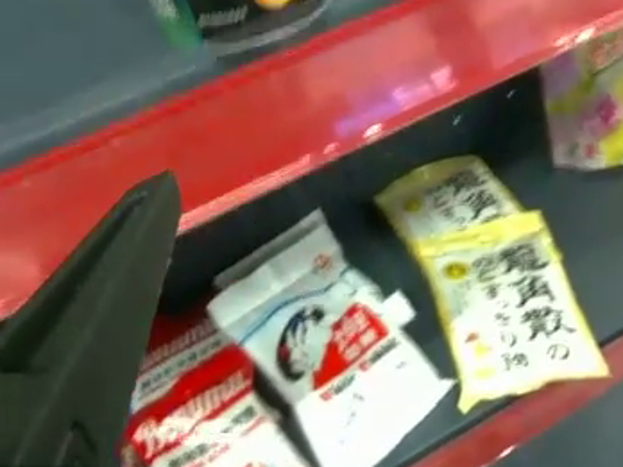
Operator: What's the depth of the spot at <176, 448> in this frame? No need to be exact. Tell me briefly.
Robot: The distance from the camera to the spot at <176, 448> is 21 inches.
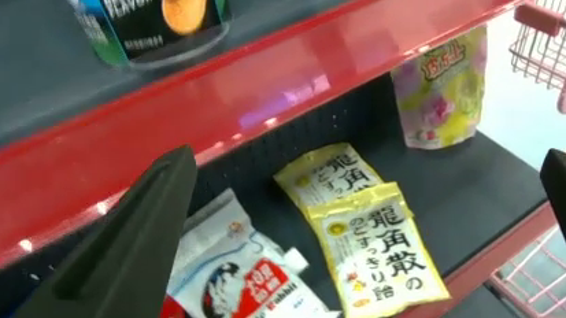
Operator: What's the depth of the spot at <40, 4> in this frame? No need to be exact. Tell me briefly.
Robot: The distance from the camera to the spot at <40, 4> is 11 inches.
